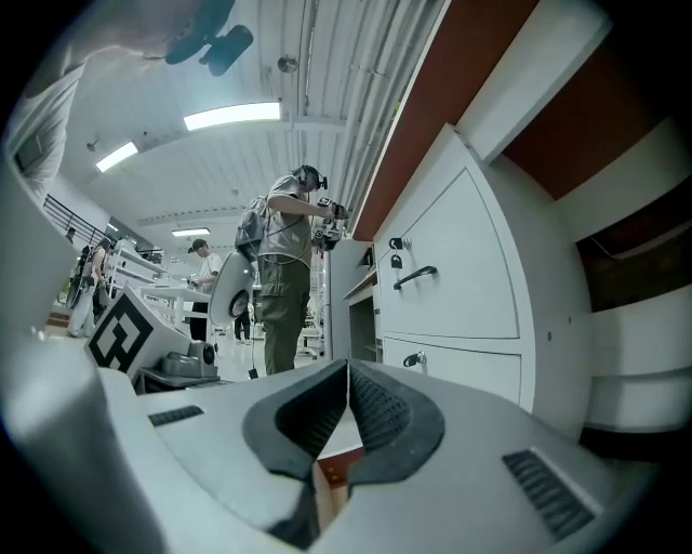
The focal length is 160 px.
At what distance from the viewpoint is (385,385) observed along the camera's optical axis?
7.1 cm

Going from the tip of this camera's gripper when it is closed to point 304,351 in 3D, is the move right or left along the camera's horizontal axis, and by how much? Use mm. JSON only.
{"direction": "left", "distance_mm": 612}

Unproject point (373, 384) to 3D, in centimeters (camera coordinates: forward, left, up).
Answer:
(7.7, -1.4, -5.7)

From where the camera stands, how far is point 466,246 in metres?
0.151

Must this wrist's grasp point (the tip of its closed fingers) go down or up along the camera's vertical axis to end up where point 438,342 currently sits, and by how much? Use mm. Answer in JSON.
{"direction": "down", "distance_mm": 33}

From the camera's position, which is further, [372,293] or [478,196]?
[372,293]

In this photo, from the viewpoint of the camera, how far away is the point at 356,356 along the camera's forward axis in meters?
1.322

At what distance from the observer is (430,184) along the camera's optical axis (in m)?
0.200

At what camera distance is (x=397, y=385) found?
6.9cm

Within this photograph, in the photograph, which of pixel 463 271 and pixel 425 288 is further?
pixel 425 288

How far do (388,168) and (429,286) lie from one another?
19.6cm

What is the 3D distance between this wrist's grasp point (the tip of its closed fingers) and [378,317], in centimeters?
70.8

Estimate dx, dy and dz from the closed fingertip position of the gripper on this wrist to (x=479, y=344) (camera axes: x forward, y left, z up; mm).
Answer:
(23, -139, -14)

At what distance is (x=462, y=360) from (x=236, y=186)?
3.786 m

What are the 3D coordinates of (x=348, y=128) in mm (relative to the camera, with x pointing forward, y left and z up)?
(1478, -25, 1696)

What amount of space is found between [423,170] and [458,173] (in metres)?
0.079

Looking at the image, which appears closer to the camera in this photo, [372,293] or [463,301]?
[463,301]

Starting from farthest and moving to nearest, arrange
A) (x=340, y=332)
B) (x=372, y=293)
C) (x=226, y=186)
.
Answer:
(x=226, y=186) > (x=340, y=332) > (x=372, y=293)

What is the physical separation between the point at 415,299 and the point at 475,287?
0.377ft

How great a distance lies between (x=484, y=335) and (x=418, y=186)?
0.227m

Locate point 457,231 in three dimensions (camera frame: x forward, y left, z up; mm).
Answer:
(162, -127, 53)

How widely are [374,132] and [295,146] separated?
1206 millimetres

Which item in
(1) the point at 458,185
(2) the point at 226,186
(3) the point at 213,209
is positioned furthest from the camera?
(3) the point at 213,209

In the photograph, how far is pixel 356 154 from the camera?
1.837 metres

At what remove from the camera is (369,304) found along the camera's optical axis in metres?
1.463

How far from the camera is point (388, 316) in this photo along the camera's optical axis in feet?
1.160

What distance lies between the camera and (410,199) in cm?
25.6
